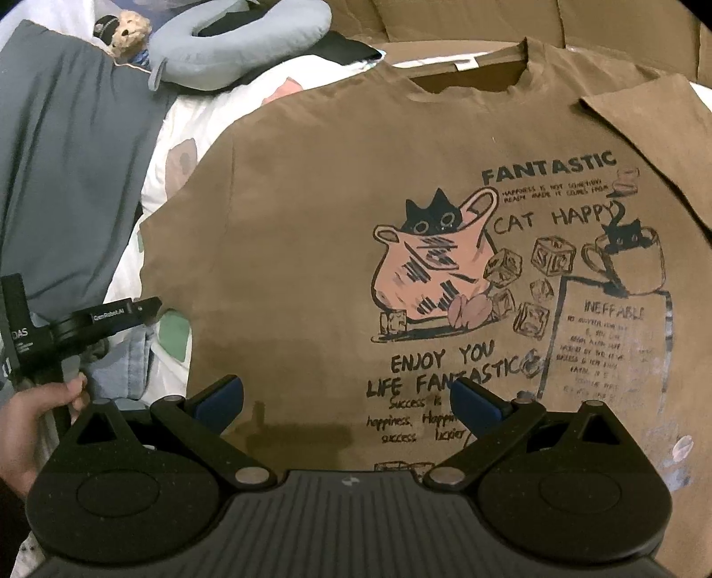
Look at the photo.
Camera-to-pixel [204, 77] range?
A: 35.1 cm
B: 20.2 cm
A
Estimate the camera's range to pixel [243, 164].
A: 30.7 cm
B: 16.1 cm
A
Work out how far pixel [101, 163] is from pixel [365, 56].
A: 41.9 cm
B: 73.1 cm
A
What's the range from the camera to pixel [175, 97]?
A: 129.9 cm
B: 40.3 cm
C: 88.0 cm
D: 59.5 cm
B
